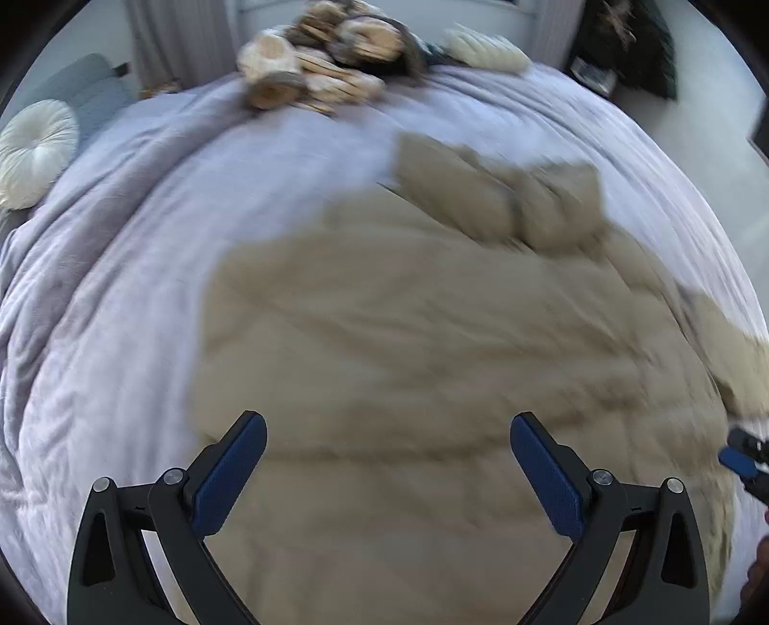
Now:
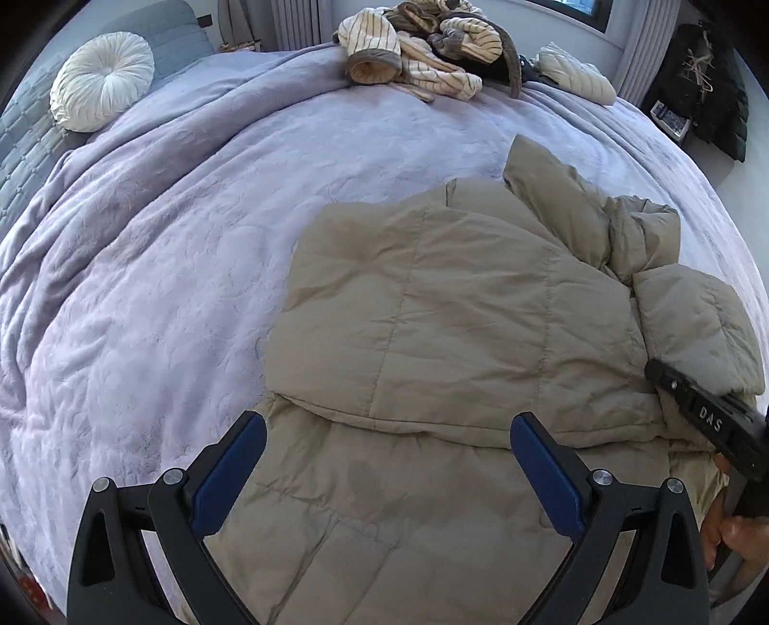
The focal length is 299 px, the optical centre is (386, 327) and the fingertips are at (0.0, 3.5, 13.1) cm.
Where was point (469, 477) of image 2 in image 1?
[393, 489]
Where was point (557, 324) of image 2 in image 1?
[448, 321]
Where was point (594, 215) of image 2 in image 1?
[493, 193]
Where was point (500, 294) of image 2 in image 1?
[383, 305]
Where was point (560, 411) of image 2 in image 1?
[468, 408]
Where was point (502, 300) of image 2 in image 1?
[386, 310]
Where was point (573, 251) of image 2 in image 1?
[472, 235]
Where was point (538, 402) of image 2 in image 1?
[440, 404]
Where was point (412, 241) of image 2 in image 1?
[297, 270]
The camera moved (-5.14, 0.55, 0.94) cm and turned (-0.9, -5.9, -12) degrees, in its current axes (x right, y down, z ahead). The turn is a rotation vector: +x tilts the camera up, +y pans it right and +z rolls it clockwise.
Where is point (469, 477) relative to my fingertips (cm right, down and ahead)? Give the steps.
Same point in image 1: (393, 489)
Lens distortion: too large to triangulate
Depth ≈ 15.5 cm
Right of the camera ≈ 4.9 cm
Down from the camera ≈ 8.8 cm
Offset = (right, down, depth) - fingertips = (4.9, 8.8, 15.5) - (0.0, 3.5, 13.1) = (4.9, 5.3, 2.4) cm
Between the fingers? no
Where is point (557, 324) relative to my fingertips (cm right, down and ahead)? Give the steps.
Same point in image 1: (448, 321)
Lens distortion: too large to triangulate
Depth ≈ 17.3 cm
Right of the camera ≈ 11.2 cm
Down from the camera ≈ -0.2 cm
Offset = (right, down, depth) - fingertips = (11.2, -0.2, 17.3) - (0.0, 3.5, 13.1) = (11.2, -3.7, 4.2) cm
Between the fingers? no
